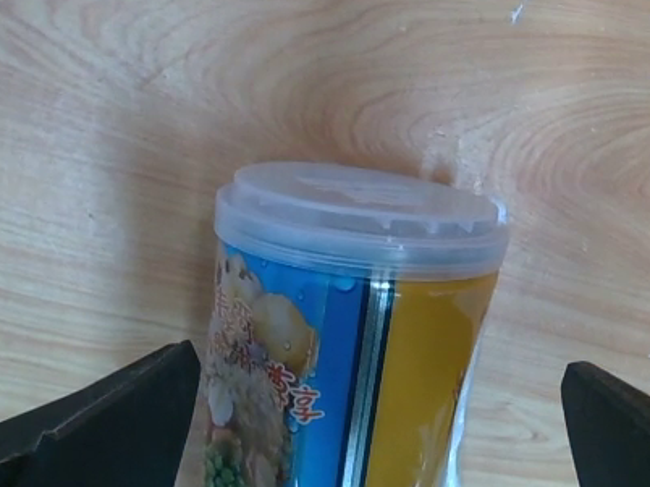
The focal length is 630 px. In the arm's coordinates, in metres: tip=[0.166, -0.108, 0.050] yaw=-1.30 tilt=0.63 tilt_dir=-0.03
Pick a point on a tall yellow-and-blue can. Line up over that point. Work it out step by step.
Tall yellow-and-blue can: pixel (340, 434)
Going straight down, the gripper lands at: (376, 370)
Offset right in the picture ~ -0.012 m
Offset up in the picture ~ -0.004 m
Picture right, in the arm's axes = (cos(yaw), sin(yaw)) = (cos(-1.30), sin(-1.30)) = (0.267, -0.964)
Picture up, in the arm's axes = (-sin(yaw), cos(yaw)) = (0.964, 0.267)
Move = offset right * picture right + offset up * picture up = -0.012 * (0.267, -0.964) + (-0.004) * (0.964, 0.267) = (-0.007, 0.011) m
Goal = tip + move = (0.166, -0.108) + (-0.007, 0.011) = (0.159, -0.097) m
Distance to move = sqrt((-0.007)**2 + 0.011**2) = 0.013 m
Lined up to begin with (within 0.02 m)? 0.013 < 0.02, so yes
